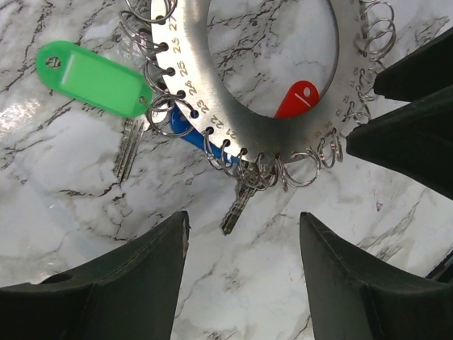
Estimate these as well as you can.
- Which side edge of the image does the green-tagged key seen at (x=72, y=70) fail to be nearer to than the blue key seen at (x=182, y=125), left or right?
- right
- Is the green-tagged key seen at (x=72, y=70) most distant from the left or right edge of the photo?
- right
